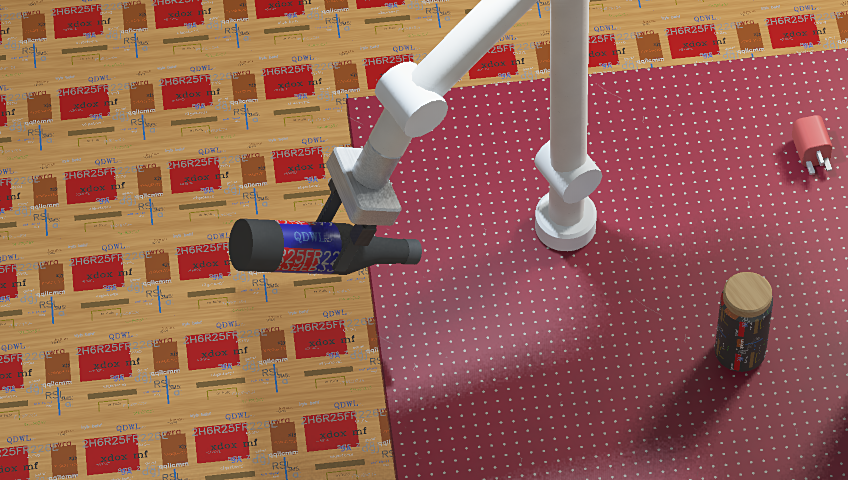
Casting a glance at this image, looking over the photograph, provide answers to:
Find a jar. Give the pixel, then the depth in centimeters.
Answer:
(744, 322), 400.3 centimeters

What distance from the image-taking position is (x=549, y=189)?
4.14 meters

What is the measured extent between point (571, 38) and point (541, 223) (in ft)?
1.27

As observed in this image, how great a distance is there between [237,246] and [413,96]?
0.29 metres

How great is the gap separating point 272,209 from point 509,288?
3.063 ft

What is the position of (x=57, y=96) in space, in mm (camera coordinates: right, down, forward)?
(-555, -217, 5156)

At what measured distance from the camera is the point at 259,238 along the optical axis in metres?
3.86

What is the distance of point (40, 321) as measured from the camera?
4930 millimetres

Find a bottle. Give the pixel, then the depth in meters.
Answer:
[309,247], 3.888 meters

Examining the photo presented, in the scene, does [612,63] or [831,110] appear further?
[612,63]

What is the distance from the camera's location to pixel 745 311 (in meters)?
3.99

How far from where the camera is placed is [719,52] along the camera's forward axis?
5194mm

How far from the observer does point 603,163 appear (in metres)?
4.27

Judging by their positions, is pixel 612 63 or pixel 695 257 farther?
pixel 612 63

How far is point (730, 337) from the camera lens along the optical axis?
4.04m

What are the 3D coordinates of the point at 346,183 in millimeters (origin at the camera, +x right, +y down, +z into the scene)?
(-88, -64, 3848)

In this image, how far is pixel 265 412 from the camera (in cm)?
484.2

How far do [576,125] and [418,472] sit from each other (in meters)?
0.45

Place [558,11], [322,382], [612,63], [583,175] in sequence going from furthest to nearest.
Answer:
[612,63] → [322,382] → [583,175] → [558,11]
